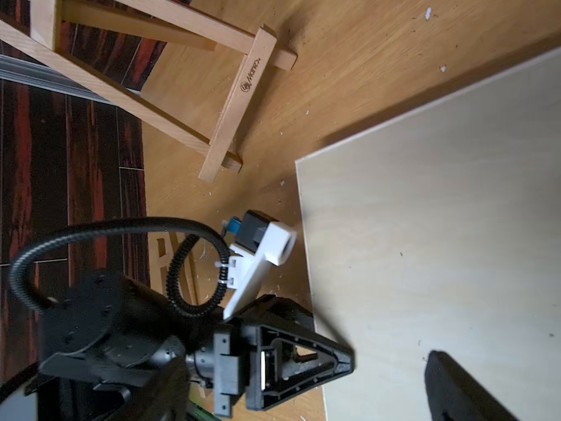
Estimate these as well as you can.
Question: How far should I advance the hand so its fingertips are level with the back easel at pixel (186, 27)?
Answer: 27.3 cm

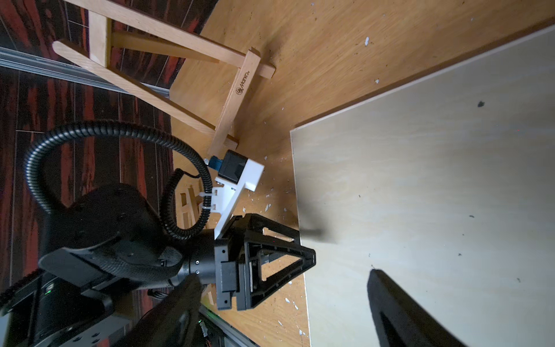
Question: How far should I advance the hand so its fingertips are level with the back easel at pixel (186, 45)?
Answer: 26.8 cm

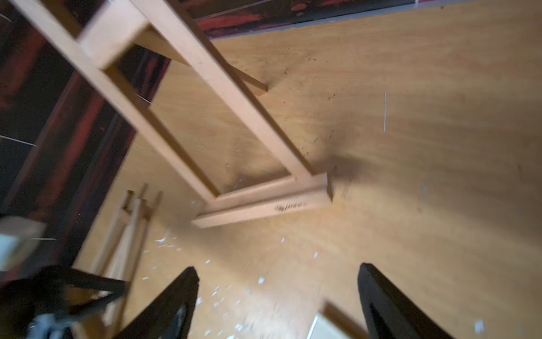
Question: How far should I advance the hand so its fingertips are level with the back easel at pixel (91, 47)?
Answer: 10.4 cm

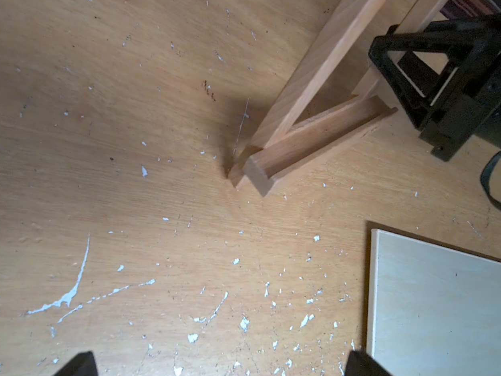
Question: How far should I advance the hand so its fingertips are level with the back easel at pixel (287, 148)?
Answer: 14.4 cm

